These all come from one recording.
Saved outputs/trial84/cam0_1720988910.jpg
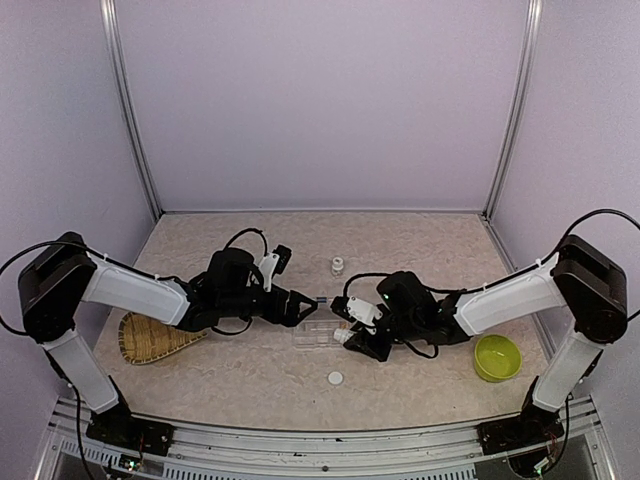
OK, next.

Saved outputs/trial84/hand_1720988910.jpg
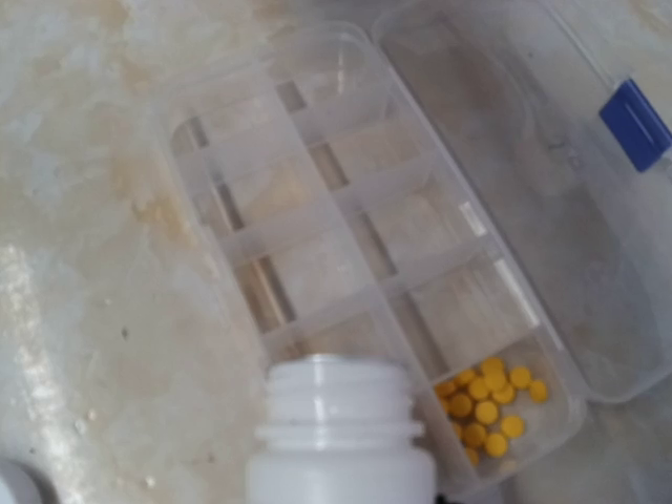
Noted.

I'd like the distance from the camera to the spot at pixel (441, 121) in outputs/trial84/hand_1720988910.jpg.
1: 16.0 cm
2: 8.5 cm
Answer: 1
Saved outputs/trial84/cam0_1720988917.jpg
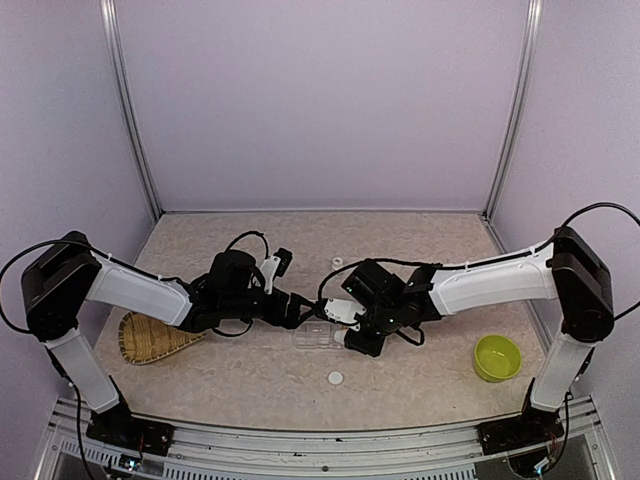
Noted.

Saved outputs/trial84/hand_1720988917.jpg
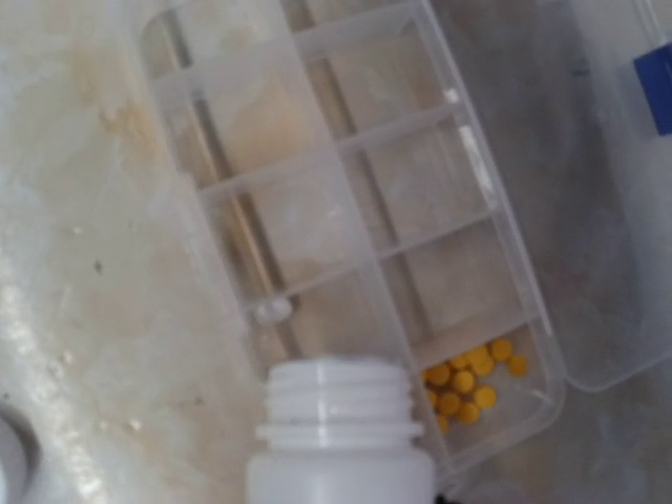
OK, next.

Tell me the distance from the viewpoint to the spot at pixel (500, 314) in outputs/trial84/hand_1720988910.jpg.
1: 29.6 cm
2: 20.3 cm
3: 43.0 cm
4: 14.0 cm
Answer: 4
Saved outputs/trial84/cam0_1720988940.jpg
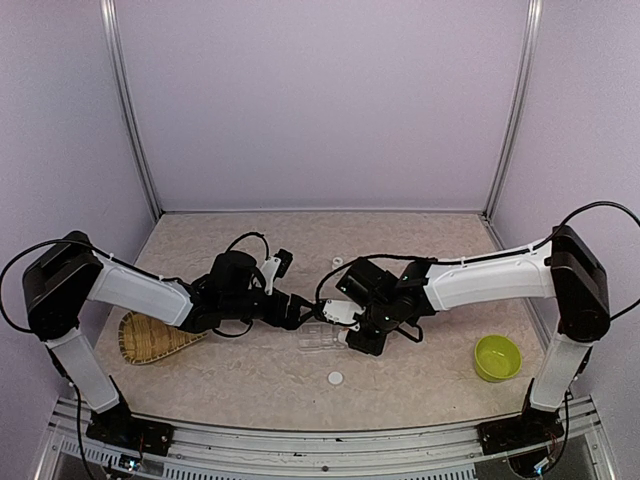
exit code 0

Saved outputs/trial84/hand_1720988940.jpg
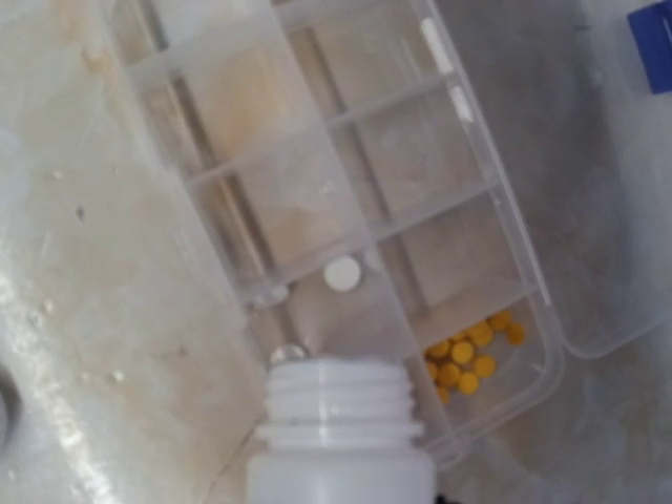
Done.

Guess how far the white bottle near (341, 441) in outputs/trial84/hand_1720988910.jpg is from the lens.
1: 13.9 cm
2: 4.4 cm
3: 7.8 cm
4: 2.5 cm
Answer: 3
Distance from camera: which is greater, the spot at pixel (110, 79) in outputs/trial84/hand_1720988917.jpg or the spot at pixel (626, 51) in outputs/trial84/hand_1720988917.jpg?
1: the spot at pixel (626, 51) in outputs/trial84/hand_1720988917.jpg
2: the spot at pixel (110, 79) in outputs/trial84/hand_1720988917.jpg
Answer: 1
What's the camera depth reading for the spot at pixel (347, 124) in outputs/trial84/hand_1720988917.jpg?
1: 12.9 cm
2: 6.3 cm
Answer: 1
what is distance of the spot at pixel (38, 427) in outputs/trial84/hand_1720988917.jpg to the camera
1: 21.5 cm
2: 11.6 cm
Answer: 2
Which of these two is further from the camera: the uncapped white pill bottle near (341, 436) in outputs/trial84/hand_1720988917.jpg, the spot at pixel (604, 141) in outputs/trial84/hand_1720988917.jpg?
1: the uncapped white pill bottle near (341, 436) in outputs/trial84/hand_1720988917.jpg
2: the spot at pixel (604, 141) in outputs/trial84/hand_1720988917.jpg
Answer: 2
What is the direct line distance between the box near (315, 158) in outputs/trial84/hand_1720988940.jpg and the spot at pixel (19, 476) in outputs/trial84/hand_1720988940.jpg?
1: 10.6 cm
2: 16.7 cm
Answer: 1
